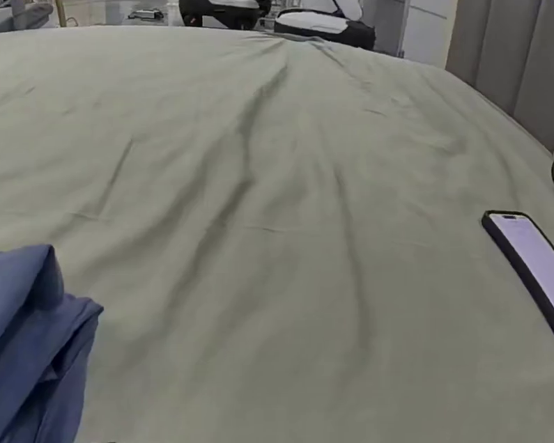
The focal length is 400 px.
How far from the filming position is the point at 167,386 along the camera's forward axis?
167mm

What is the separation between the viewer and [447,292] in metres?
0.273

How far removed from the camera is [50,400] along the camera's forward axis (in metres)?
0.128

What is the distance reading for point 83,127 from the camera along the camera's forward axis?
355 millimetres

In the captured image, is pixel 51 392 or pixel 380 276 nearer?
pixel 51 392

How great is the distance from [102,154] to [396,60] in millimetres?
811

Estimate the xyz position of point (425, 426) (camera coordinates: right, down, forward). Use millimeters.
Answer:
(85, 98, 185)

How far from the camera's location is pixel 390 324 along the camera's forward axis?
0.235 m

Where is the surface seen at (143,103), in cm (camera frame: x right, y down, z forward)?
(-14.4, -13.8, 42.6)

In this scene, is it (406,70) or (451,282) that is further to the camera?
(406,70)

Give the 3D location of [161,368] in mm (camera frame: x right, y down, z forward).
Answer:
(-52, 70, 173)

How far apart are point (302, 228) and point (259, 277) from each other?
0.064 meters

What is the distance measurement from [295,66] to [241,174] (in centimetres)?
40.6

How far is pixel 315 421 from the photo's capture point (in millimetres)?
173

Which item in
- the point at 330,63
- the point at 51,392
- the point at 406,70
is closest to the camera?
the point at 51,392

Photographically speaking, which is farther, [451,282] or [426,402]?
[451,282]

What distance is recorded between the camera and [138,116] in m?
0.391

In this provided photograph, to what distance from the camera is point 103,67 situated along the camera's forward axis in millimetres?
533

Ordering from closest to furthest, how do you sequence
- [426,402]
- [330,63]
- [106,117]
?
[426,402] < [106,117] < [330,63]

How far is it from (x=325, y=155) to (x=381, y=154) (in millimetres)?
75

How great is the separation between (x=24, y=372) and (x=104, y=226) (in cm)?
14.1

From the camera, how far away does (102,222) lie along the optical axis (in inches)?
9.66

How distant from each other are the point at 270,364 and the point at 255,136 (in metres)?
0.256
